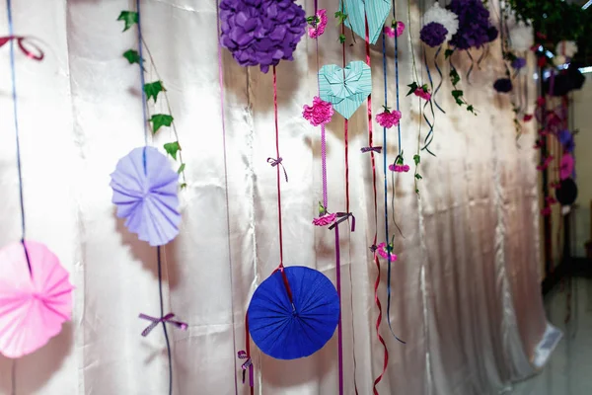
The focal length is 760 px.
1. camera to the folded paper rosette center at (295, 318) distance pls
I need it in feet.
6.6 ft
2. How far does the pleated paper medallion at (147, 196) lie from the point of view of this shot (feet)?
5.7 ft
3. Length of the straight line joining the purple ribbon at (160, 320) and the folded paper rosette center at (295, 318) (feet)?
1.3 ft
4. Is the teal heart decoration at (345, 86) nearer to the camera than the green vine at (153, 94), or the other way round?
The green vine
